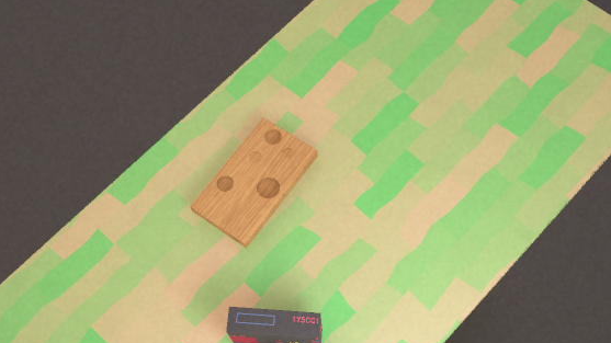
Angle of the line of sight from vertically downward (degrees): 25°
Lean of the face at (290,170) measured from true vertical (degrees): 90°
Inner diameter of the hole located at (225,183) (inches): 1 inch
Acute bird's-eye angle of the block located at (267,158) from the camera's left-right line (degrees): 55°
